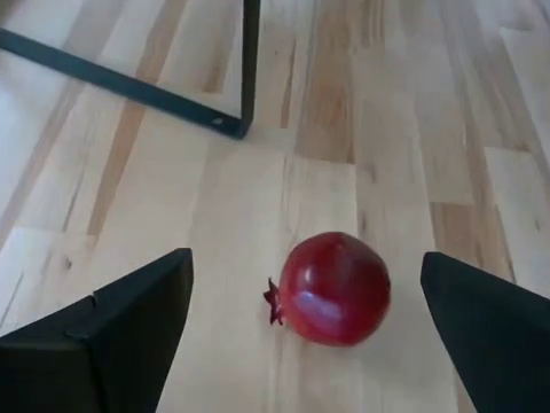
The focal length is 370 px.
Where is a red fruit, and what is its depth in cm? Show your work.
Location: (329, 298)
Edge pixels: (284, 267), (385, 312)
Size in pixels = √((385 − 284)² + (312 − 267)²) = 111 px
True size ≈ 4.5 cm
Distance from the camera = focal length × true size / size in pixels = 370 × 4.5 / 111 = 15.0 cm
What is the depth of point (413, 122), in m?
0.255
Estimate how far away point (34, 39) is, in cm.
26.1
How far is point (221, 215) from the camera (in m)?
0.204
